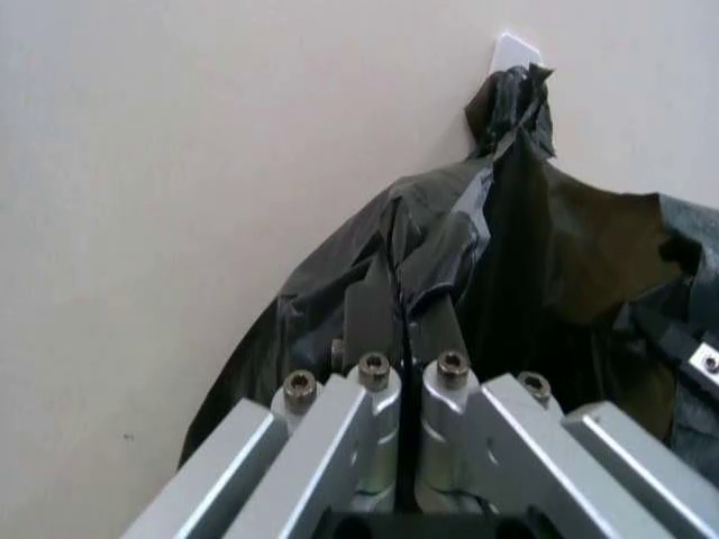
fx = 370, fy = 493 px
Relative to the camera, pixel (123, 244) sits at a depth of 24.8 cm.
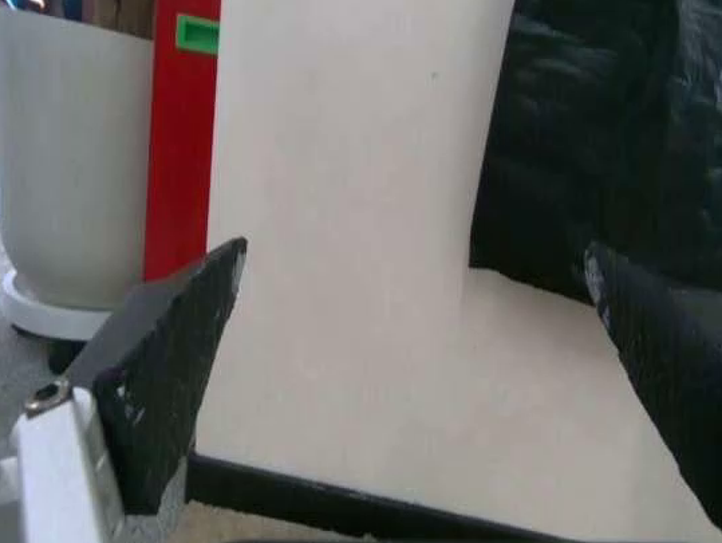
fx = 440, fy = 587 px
Relative to the camera, pixel (651, 134) sits at a depth of 44.3 cm.
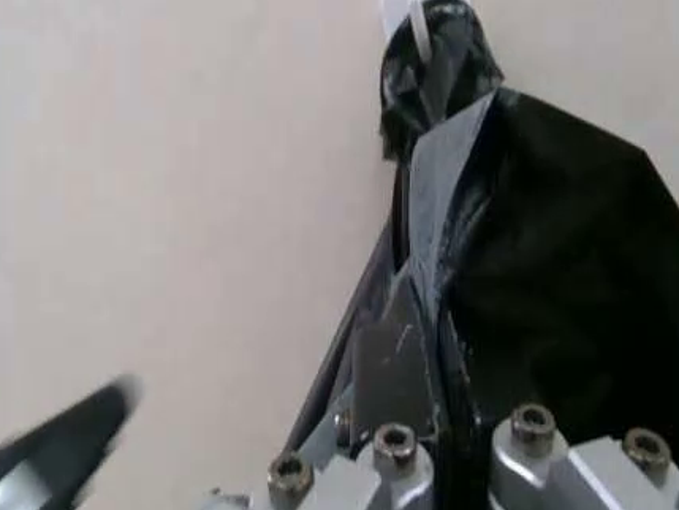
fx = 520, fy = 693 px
Relative to the camera, pixel (59, 45) sits at a depth of 39.7 cm.
